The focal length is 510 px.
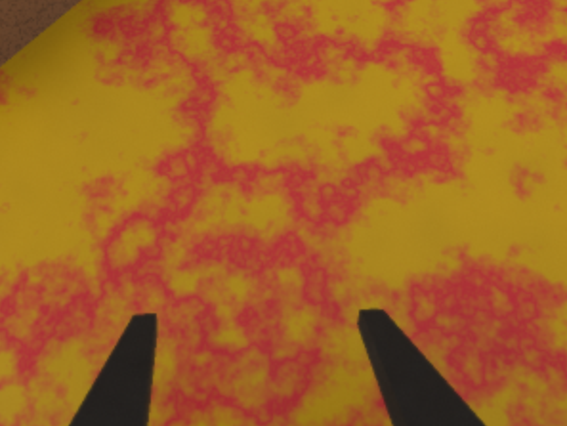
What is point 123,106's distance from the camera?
0.165 meters

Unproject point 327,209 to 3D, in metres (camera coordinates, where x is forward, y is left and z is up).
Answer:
(0.157, -0.012, 0.001)

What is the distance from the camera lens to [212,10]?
18.0 cm

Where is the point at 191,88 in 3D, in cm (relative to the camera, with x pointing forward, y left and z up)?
(16.9, 3.2, 4.2)

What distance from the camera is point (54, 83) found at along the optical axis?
0.167 m

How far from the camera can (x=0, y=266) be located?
145 mm

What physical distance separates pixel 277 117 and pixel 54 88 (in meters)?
0.077

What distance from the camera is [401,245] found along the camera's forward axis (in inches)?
6.06

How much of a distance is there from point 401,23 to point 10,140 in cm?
13.8

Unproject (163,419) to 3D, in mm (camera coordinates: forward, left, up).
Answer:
(134, 32, -54)

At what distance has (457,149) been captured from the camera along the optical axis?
16.5 centimetres

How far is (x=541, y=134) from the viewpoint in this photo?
168 mm

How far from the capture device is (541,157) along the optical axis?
0.166 m

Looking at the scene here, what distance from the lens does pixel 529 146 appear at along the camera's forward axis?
0.167 metres
